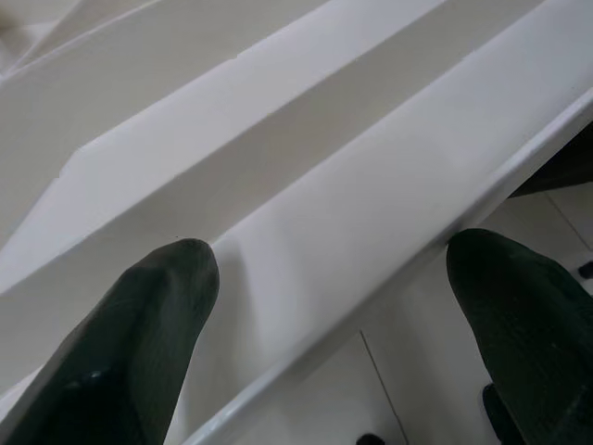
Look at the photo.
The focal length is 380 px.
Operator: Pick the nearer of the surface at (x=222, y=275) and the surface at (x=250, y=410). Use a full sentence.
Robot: Out of the surface at (x=222, y=275) and the surface at (x=250, y=410), closest to the camera is the surface at (x=250, y=410).
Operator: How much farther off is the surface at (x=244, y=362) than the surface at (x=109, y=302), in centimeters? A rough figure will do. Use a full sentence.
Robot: The extra depth of the surface at (x=244, y=362) over the surface at (x=109, y=302) is 4 centimetres.
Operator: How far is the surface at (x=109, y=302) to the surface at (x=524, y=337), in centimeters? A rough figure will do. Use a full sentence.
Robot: From the surface at (x=109, y=302) to the surface at (x=524, y=337) it is 7 centimetres.
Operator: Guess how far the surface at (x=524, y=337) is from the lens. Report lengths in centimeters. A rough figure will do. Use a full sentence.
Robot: In camera coordinates, the surface at (x=524, y=337) has a depth of 7 centimetres.
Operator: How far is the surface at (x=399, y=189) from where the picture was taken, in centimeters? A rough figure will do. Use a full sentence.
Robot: Relative to the camera, the surface at (x=399, y=189) sits at a depth of 13 centimetres.
